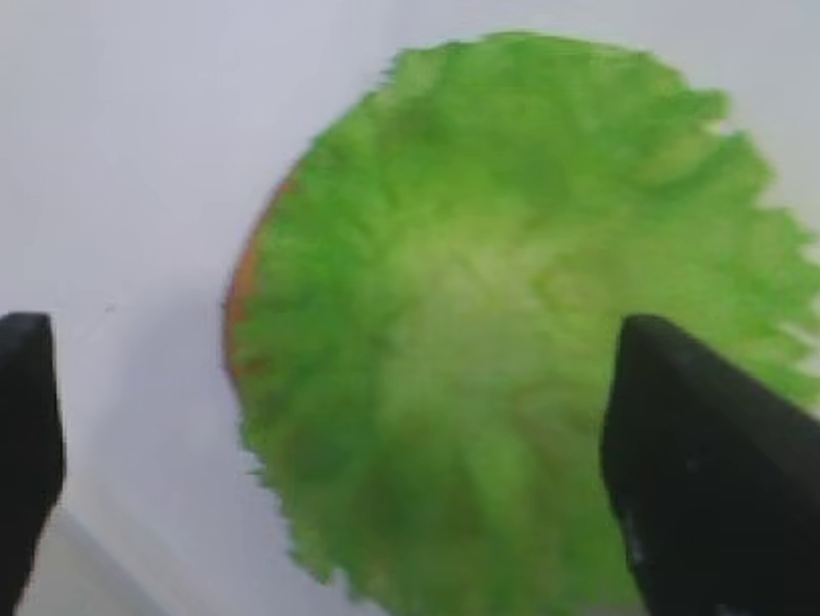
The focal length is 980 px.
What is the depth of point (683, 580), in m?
0.10
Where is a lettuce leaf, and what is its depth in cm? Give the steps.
Location: (526, 330)
Edge pixels: (298, 558), (728, 100)
Span in the image = √((728 - 298)² + (558 - 100)²) = 628 px
Physical span ≈ 12.4 cm
Depth = focal length · physical span / span in the image = 980 · 12.4 / 628 = 19.4 cm
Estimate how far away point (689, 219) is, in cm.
17.7
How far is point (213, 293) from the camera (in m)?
0.25
